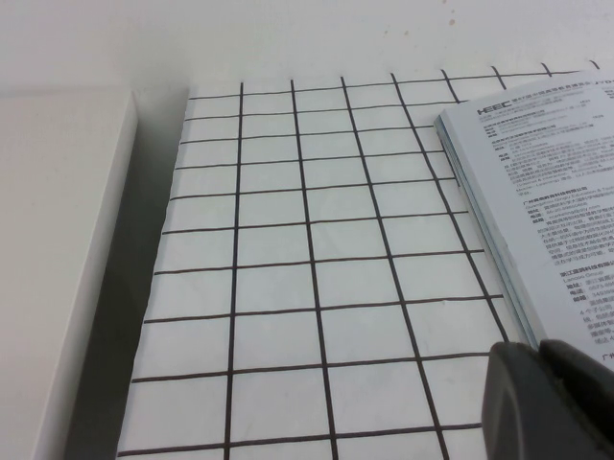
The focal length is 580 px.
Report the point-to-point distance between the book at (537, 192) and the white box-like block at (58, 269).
Approximately 328 mm

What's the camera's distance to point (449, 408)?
Approximately 285 mm

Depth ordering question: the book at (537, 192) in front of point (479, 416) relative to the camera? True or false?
False

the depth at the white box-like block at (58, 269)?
Approximately 374 mm

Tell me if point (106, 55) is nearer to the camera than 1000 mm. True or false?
True

